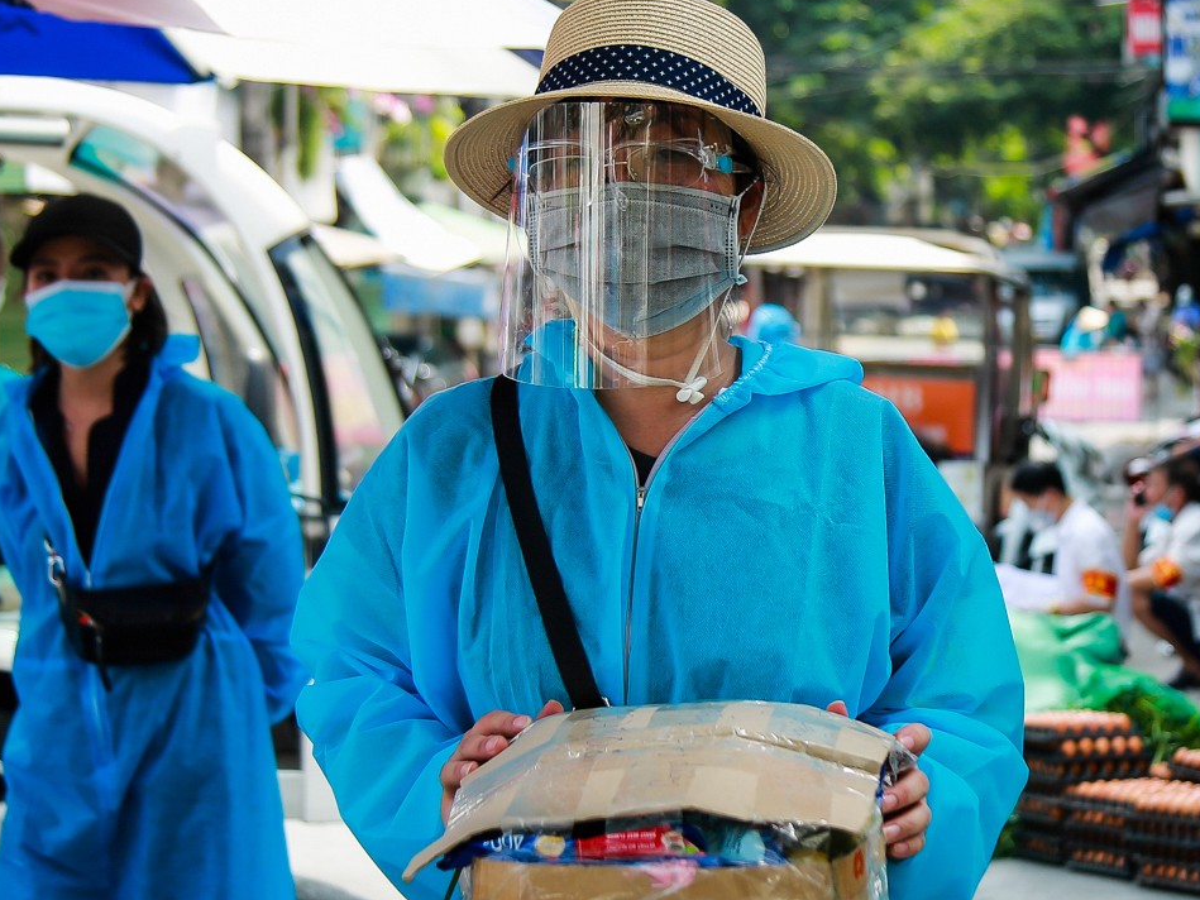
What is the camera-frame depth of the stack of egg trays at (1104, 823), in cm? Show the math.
Edges: (1106, 781), (1106, 875)
Real size across the line of sight ≈ 34.7 cm
Size in the image = 875 − 781 = 94 px
Focal length ≈ 2180 px
Distance from the camera = focal length × real size / size in the image = 2180 × 34.7 / 94 = 804.7 cm
